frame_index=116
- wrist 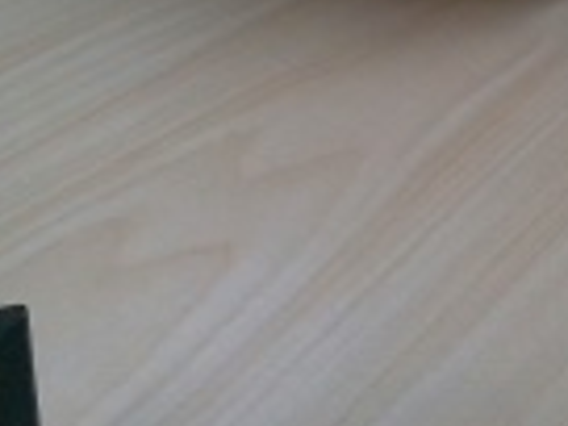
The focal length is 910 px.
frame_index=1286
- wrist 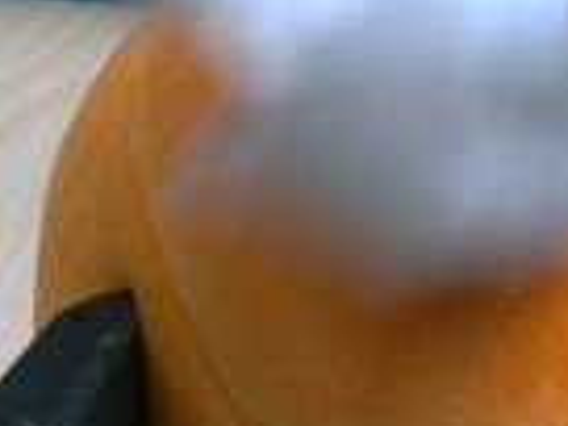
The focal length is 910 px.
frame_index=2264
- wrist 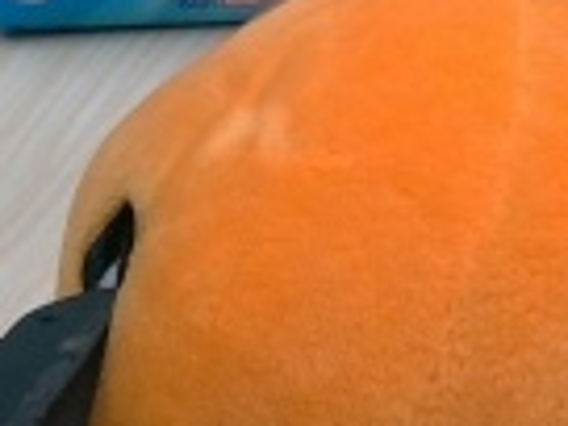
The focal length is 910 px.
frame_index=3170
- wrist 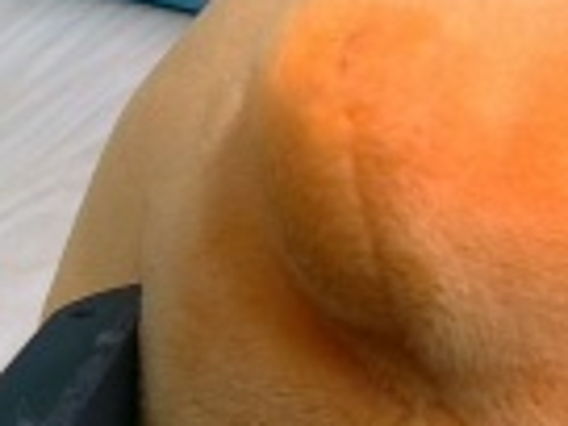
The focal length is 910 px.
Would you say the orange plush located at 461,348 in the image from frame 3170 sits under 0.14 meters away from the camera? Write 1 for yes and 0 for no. 1
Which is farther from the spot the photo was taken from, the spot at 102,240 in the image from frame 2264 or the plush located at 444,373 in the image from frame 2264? The spot at 102,240 in the image from frame 2264
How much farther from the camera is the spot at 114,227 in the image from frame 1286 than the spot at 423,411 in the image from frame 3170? 0.022 meters
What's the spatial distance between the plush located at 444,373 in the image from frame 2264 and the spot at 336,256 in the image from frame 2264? 0.012 meters
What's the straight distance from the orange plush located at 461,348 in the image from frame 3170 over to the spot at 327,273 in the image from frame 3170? 0.011 meters
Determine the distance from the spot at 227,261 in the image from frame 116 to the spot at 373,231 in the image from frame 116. 0.032 meters
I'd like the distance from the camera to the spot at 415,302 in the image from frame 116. 0.178 meters
